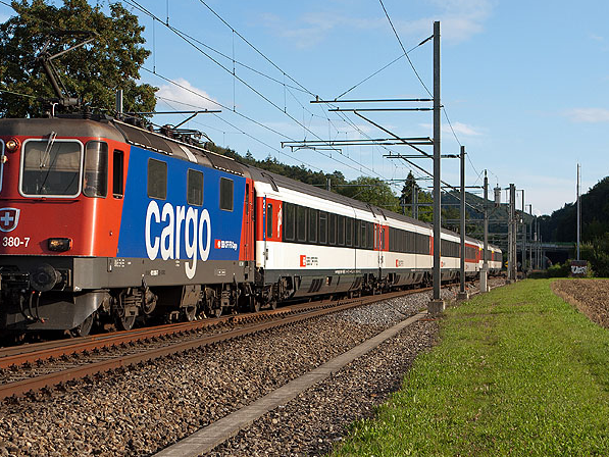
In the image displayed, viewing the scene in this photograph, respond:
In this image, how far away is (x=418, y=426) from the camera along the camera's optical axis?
25.6 feet

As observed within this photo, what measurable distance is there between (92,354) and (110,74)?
23760mm

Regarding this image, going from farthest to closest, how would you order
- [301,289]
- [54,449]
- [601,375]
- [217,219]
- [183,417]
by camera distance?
[301,289]
[217,219]
[601,375]
[183,417]
[54,449]

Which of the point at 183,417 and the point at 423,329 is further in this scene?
the point at 423,329

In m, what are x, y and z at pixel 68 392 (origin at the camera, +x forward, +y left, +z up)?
(9.26, 2.65, -1.84)

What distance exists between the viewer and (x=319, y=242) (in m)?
26.1

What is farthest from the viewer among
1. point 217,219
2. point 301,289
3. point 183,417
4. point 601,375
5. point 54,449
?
point 301,289

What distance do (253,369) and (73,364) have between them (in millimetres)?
2532

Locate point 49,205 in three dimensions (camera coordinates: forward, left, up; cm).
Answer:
(1256, 389, 35)

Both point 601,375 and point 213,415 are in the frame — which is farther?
point 601,375

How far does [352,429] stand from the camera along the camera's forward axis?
791cm

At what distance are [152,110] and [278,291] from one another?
606 inches

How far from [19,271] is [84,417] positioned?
4996mm

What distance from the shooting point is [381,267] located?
34687mm

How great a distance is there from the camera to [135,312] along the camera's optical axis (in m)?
15.1

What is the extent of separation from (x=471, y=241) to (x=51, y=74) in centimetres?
5243

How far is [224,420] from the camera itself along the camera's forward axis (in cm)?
848

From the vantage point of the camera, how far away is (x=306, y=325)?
1855 centimetres

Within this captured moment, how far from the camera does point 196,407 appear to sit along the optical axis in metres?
9.26

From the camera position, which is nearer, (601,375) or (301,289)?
(601,375)

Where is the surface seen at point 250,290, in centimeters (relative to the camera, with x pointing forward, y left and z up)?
(2124, 138, -157)

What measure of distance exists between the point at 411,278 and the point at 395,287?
7.18 feet

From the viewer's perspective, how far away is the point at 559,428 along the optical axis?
754 centimetres
